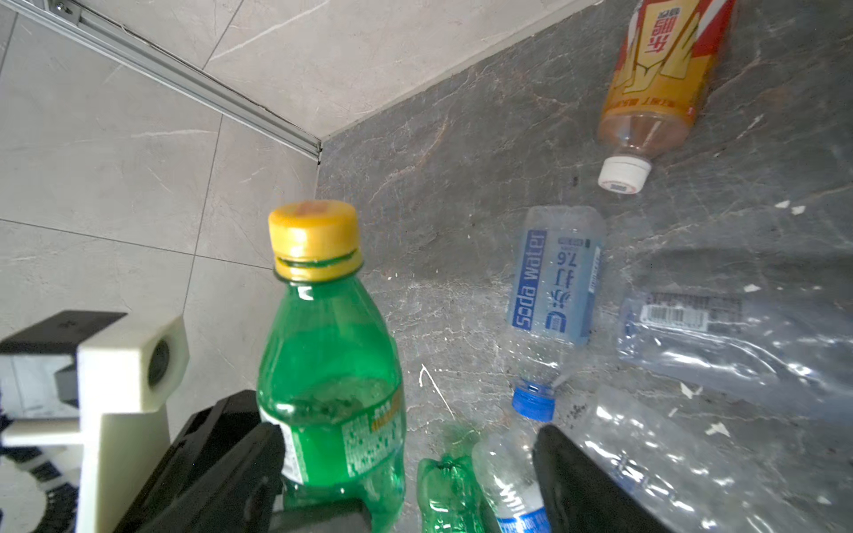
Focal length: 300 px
Question: Which horizontal direction does the orange-labelled bottle located at [676, 30] take toward the green bottle located at [344, 389] in this image, right or left?
Answer: left

Question: Toward the orange-labelled bottle located at [676, 30], does the green bottle located at [344, 389] need to move up or down in the image?
Answer: up

Question: Which horizontal direction in the frame should the gripper slide to line up with the white cap located at [626, 171]?
Answer: right

Question: Taking the white cap located at [626, 171] as the reference, is the green bottle located at [344, 389] farther or closer from the camera's point of view?
Answer: closer

